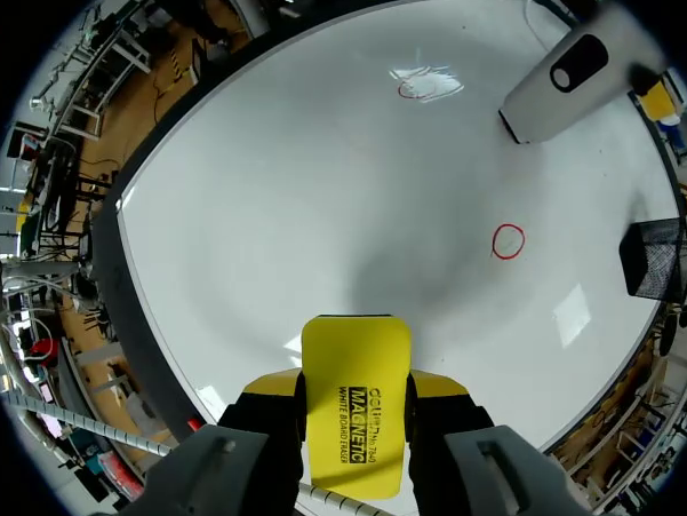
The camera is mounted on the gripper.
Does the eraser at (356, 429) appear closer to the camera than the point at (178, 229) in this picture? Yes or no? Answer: Yes
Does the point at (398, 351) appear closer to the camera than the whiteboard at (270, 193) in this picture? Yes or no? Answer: Yes
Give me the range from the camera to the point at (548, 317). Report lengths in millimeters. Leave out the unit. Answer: 152
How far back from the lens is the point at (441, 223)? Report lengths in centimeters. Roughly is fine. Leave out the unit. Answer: 17
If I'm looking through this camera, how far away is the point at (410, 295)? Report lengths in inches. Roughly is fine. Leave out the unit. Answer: 7
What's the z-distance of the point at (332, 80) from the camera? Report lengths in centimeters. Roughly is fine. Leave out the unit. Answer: 19
